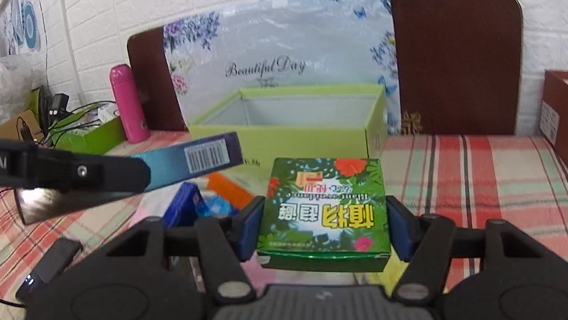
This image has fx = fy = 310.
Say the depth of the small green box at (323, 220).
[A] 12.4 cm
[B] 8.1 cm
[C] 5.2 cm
[A] 12.4 cm
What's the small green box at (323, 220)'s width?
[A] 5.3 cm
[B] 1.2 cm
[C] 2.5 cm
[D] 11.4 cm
[A] 5.3 cm
